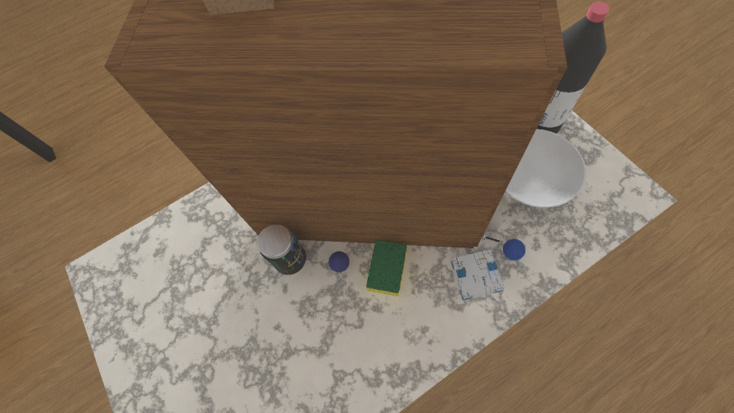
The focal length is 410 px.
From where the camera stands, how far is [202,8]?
45.5cm

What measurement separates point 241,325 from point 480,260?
492 mm

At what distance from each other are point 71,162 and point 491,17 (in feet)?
6.64

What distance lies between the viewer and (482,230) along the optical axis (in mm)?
757

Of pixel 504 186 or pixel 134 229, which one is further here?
pixel 134 229

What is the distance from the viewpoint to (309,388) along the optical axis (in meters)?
0.75

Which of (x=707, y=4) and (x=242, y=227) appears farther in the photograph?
(x=707, y=4)

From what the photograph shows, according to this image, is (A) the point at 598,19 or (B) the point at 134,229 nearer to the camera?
(A) the point at 598,19

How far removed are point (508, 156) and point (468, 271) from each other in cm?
33.6

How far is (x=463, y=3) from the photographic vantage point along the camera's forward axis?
16.74 inches

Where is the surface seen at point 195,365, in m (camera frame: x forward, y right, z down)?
(0.786, -0.332, 0.307)

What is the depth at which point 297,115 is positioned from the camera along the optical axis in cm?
47.4

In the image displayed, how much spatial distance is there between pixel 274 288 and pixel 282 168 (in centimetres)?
33.9

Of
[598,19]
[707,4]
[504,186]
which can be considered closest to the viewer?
[504,186]

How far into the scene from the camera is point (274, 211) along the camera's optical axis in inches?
29.32

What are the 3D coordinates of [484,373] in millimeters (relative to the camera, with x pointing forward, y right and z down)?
(1325, 384, 545)

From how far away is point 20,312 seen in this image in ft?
5.06

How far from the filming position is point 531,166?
0.90 metres

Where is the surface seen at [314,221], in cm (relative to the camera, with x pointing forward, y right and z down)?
(77.4, -10.1, 2.9)

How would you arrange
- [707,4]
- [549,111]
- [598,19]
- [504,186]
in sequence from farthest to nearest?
[707,4] > [549,111] > [598,19] > [504,186]

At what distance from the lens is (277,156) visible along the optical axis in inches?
22.11

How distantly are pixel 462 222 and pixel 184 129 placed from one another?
0.47 metres

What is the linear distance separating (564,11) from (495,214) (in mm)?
1650
